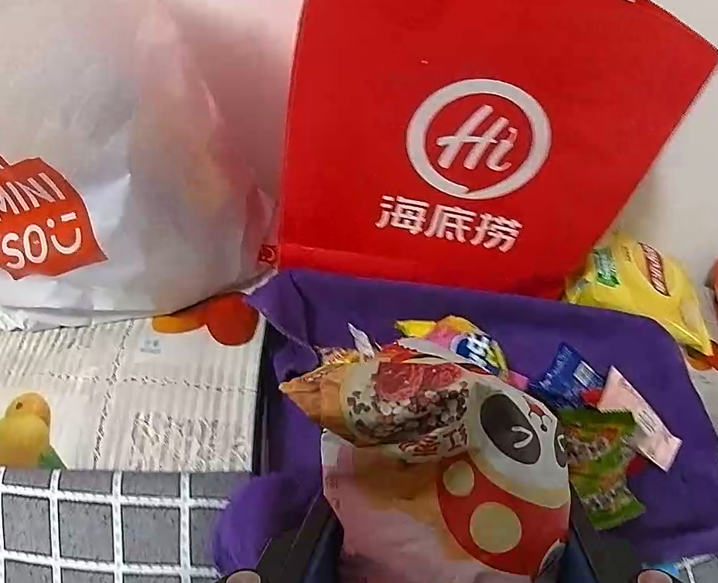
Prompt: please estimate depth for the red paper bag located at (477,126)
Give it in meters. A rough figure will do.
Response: 0.26 meters

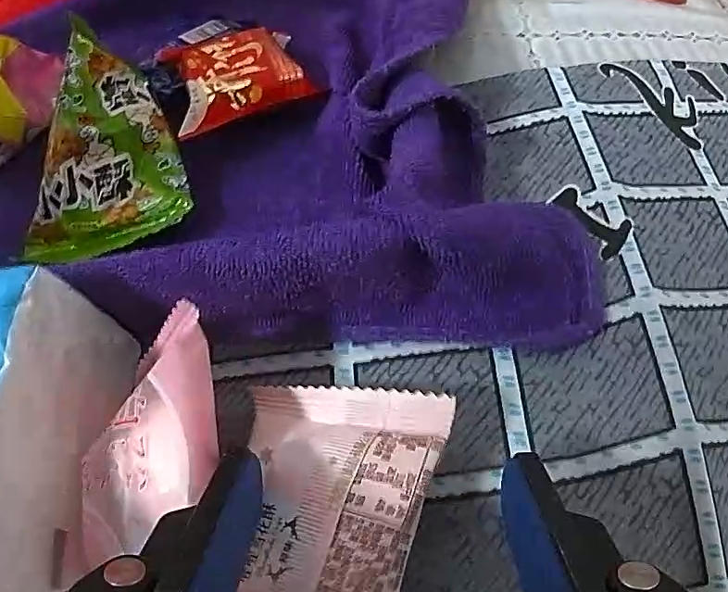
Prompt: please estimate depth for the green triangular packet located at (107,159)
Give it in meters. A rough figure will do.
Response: 0.17 meters

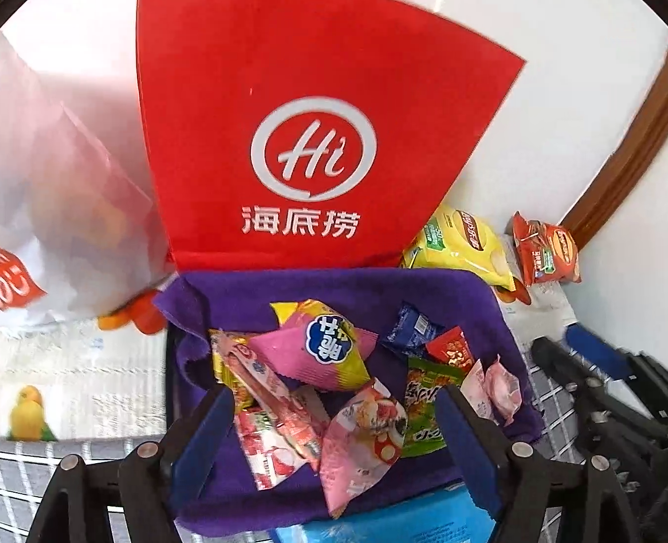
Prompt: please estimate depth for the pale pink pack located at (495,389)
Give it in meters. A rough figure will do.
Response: 0.24 meters

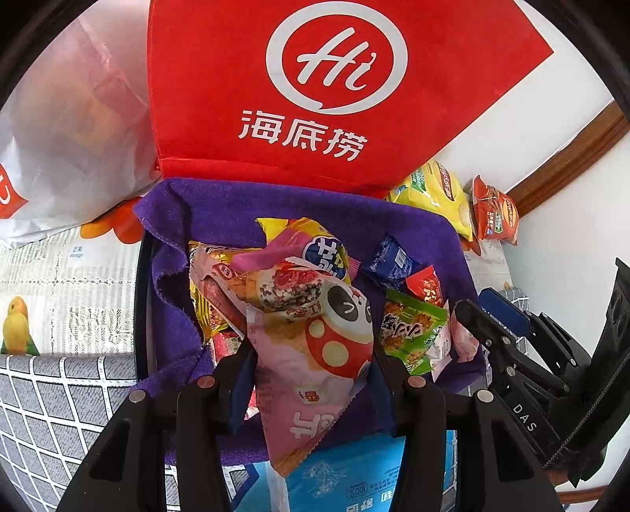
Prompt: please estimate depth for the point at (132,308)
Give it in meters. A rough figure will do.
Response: 0.15 meters

